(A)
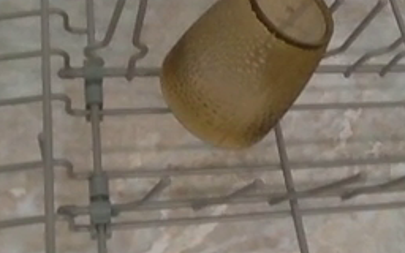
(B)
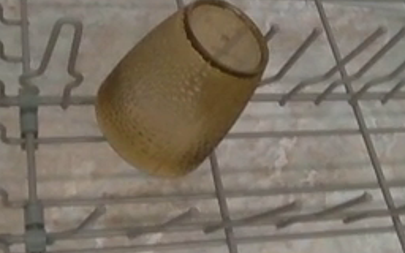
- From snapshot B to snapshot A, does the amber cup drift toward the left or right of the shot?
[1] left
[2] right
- [2]
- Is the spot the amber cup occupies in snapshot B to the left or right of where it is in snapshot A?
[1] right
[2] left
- [2]
